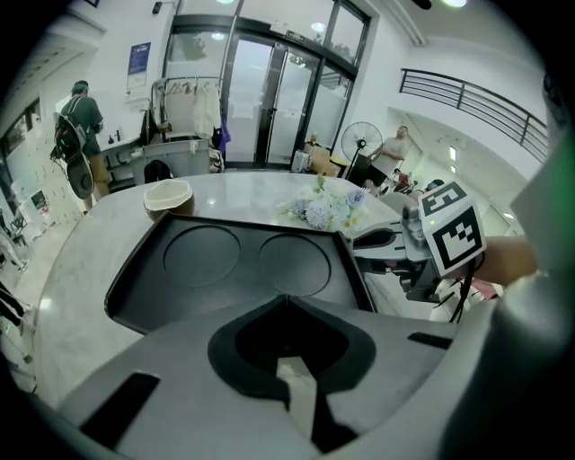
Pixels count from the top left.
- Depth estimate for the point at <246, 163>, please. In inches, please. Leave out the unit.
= 98.2
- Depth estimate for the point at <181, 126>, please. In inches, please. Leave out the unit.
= 59.6
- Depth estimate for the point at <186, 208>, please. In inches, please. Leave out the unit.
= 8.6
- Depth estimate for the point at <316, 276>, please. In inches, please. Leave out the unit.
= 5.5
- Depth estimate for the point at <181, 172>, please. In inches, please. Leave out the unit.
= 59.0
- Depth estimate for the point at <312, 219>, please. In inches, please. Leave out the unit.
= 12.0
